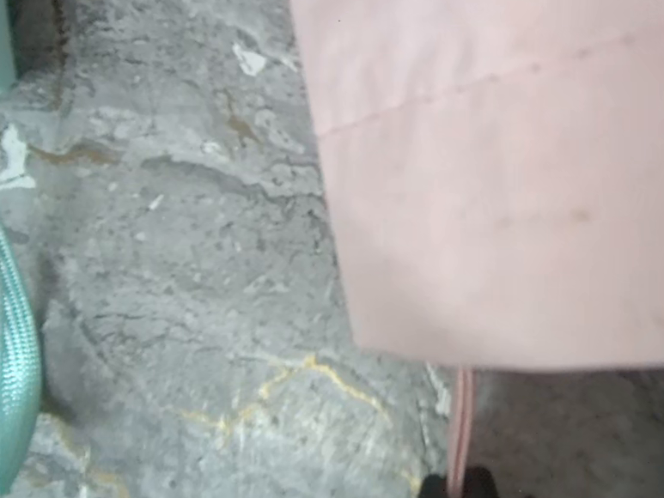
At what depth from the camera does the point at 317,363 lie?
11.6 cm

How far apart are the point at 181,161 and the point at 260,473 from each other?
60 millimetres

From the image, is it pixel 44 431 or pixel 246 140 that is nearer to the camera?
pixel 246 140

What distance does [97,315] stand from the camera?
5.44 inches

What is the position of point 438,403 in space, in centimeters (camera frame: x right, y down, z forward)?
(2.0, 2.6, 10.6)

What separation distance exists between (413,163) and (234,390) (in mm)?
70

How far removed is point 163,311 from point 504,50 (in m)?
0.092

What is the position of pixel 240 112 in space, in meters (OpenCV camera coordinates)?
(-0.016, -0.025, 0.117)

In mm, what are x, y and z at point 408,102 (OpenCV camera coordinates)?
(10, -17, 70)

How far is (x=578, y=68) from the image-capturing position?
0.057 m

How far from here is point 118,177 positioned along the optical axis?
13.2 centimetres

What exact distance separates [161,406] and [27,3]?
8.5 cm

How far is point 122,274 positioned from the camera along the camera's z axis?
5.27 inches

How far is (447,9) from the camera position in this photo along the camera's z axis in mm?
64

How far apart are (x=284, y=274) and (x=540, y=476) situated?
58 millimetres

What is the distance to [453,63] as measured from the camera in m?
0.065

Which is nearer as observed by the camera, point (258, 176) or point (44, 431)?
point (258, 176)

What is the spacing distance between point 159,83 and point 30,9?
36mm

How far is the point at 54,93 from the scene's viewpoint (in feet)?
0.447

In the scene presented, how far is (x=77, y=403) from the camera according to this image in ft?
0.470
